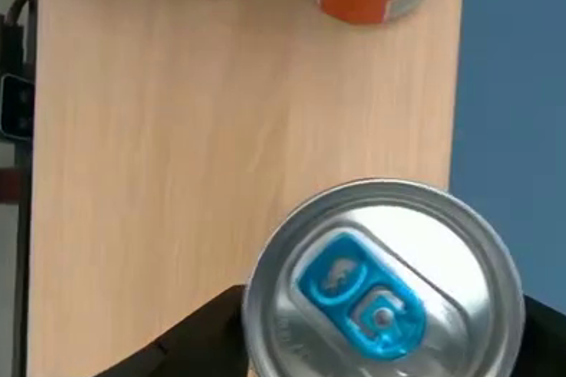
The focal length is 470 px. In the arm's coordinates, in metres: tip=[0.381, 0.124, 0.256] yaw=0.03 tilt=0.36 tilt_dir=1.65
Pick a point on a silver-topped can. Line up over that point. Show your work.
Silver-topped can: pixel (380, 310)
Spot straight below the gripper: (376, 309)
Error right in the image ≈ -0.001 m
Error up in the image ≈ 0.004 m
Image right, in the arm's axes = (cos(yaw), sin(yaw)) = (cos(0.03), sin(0.03)) = (1.000, 0.030)
Image up, in the arm's axes = (-sin(yaw), cos(yaw)) = (-0.030, 1.000)
Move = error right × image right + error up × image up = -0.001 × (1.000, 0.030) + 0.004 × (-0.030, 1.000) = (-0.001, 0.004) m
New position = tip + move = (0.381, 0.124) + (-0.001, 0.004) = (0.380, 0.128) m
Length of the move = √((-0.001)² + 0.004²) = 0.004 m
Already lined up (within 0.02 m)? 0.004 < 0.02, so yes
